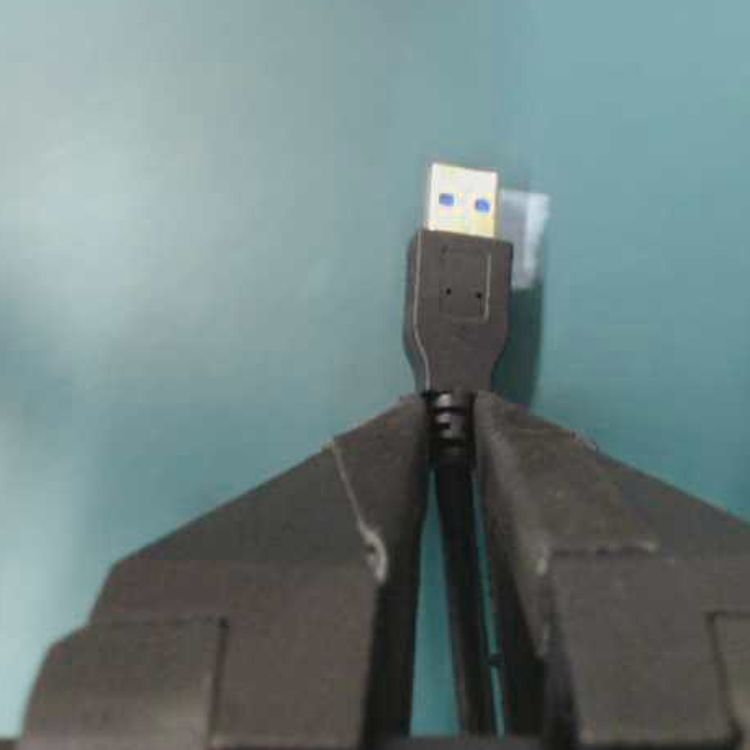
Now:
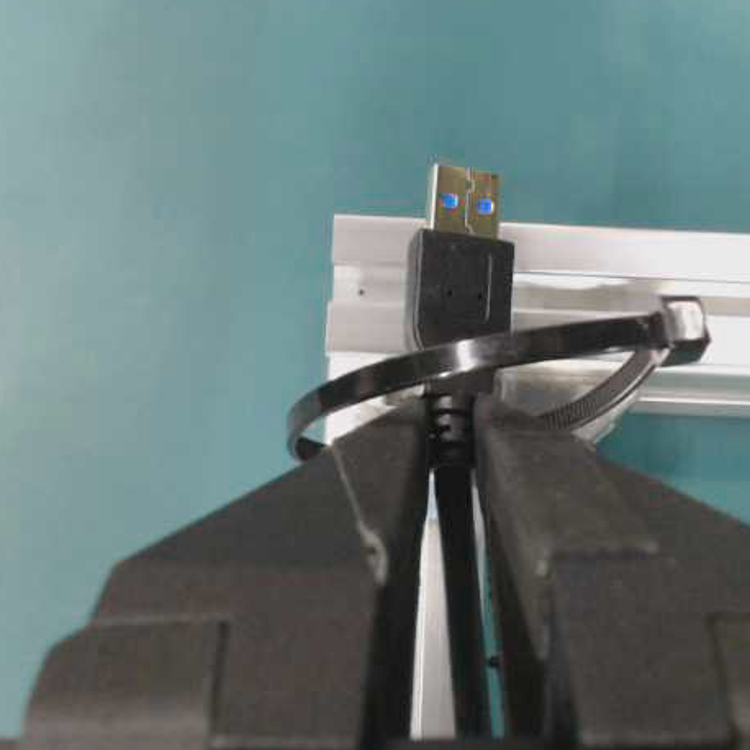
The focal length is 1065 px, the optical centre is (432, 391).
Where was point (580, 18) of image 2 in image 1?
out of view
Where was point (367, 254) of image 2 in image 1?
out of view
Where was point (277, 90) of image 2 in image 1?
out of view
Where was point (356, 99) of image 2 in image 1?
out of view
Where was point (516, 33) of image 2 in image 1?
out of view
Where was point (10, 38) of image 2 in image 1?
out of view
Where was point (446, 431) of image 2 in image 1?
moved
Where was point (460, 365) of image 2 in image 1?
moved
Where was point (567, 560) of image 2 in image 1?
on the gripper
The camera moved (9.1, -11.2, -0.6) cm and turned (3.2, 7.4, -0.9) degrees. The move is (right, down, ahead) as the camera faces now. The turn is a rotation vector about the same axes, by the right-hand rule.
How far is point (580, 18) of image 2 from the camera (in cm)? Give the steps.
In image 1: out of view, so can't triangulate
Depth by eye ≈ 24.8 cm
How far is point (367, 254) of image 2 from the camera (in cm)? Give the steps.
In image 1: out of view, so can't triangulate
Depth by eye ≈ 19.6 cm
